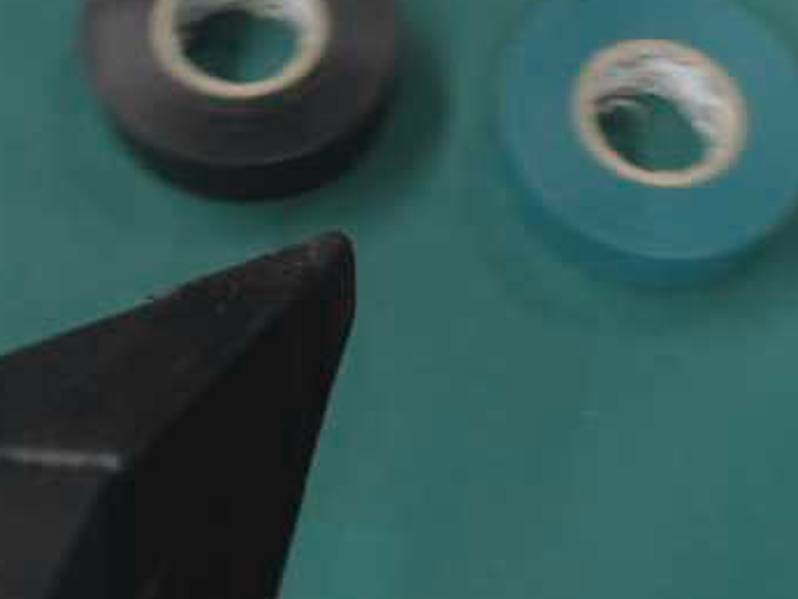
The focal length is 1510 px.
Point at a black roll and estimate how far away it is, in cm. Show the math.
Pixel: (277, 135)
Edges: (84, 48), (397, 48)
Apparent size = 397 - 84 = 313 px
Physical size ≈ 6.8 cm
Depth = focal length · physical size / apparent size = 1510 · 6.8 / 313 = 32.8 cm
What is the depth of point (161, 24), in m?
0.332
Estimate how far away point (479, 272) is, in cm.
33.3
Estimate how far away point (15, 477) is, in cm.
8.6
